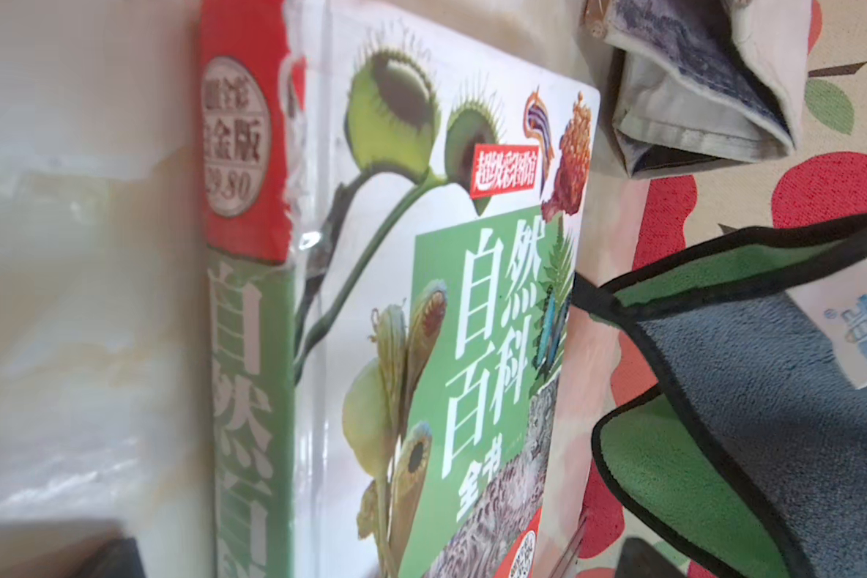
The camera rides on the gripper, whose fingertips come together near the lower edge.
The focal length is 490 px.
### what's the side-to-side gap from the fingers to the book seen at x=398, y=150
Use cm.
Right: 0.4 cm.

### Where does the book seen at x=398, y=150 lie vertically with respect to the gripper's line of approach, according to the wrist camera? Use cm.
Up: 6.6 cm.

### The book seen at x=398, y=150: still ahead of the fingertips after they advance 2.1 cm in the direction they face?
Yes.

